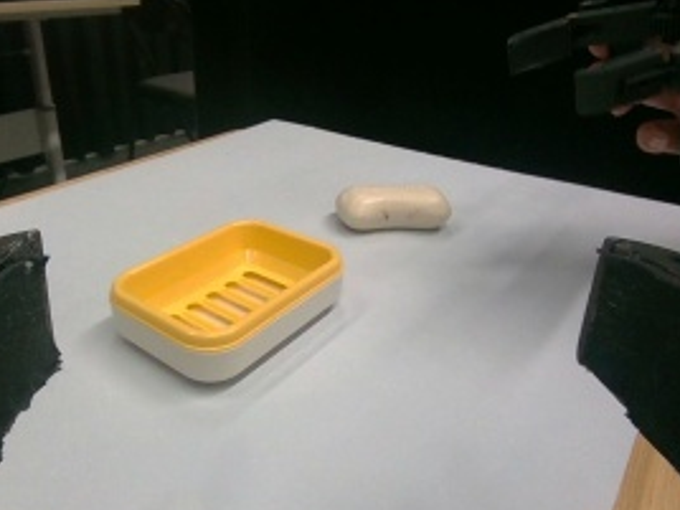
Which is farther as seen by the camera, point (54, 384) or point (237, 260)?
point (237, 260)

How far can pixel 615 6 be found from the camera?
367 millimetres

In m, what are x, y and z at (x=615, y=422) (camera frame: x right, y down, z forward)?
(0.134, 0.082, 0.294)

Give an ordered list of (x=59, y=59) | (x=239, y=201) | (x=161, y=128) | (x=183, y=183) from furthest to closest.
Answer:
(x=161, y=128) > (x=59, y=59) > (x=183, y=183) > (x=239, y=201)

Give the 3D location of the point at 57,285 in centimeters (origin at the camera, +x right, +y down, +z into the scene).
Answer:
(-19.8, 2.2, 36.3)

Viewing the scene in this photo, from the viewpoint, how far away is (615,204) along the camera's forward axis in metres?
0.56

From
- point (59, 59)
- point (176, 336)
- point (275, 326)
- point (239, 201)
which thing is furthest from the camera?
point (59, 59)

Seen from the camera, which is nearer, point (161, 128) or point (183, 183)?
point (183, 183)

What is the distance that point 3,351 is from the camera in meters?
0.07

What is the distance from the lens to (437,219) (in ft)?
1.55

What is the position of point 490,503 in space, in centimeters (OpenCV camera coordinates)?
(6.2, 10.4, 24.4)

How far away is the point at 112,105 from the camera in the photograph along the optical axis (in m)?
2.46

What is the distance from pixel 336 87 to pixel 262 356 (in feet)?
2.21

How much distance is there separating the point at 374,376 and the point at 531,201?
318 millimetres

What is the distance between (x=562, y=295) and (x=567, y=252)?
0.07 metres

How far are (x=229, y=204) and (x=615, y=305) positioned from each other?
1.460ft

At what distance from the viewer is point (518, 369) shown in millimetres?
325

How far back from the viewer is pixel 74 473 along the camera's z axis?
0.762ft

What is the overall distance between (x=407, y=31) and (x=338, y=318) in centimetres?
58.0

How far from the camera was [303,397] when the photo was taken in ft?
0.95

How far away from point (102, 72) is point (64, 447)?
2.50m

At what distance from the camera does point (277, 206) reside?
510 mm

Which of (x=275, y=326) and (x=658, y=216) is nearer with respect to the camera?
(x=275, y=326)
